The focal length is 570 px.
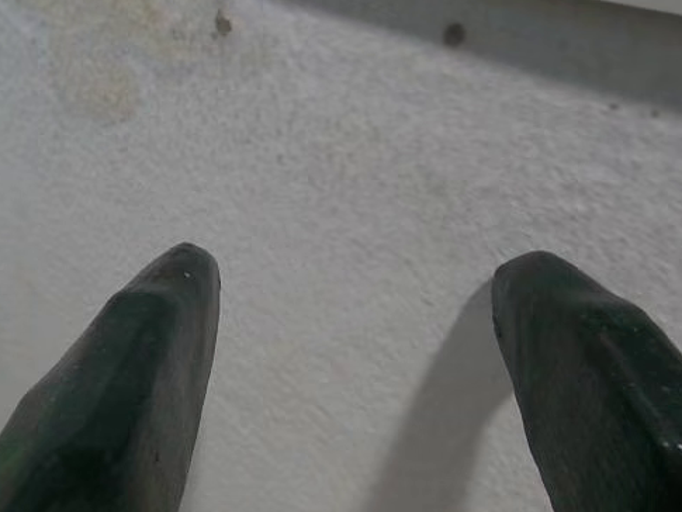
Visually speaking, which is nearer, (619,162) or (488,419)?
(619,162)

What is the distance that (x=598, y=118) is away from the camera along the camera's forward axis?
100mm

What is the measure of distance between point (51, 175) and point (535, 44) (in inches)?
6.96

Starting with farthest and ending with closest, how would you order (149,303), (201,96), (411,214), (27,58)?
1. (27,58)
2. (201,96)
3. (411,214)
4. (149,303)

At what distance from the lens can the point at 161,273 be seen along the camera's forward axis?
0.278ft

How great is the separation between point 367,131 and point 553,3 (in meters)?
0.043

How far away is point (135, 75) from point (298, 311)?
0.271ft

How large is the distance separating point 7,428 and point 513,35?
9.7 centimetres

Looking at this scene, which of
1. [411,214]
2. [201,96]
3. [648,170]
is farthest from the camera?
[201,96]

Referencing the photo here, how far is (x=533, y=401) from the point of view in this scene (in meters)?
0.089

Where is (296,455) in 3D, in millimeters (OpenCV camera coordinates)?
(-14, 63, 182)

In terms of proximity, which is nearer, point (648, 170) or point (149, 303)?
point (149, 303)

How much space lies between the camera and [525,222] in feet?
0.369

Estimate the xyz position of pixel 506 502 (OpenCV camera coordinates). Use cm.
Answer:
(3.9, 5.9, 13.9)

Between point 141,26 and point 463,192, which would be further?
point 141,26

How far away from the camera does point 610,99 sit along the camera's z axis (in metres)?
0.097

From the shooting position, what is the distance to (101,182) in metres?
0.188

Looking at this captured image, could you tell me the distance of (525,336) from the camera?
0.091 meters

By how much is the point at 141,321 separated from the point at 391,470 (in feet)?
0.360

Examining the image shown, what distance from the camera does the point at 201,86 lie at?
147 mm

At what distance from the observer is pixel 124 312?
7.3 cm

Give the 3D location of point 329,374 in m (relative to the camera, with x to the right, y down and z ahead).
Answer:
(-0.003, 0.032, 0.157)

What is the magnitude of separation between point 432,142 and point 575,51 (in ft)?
0.100
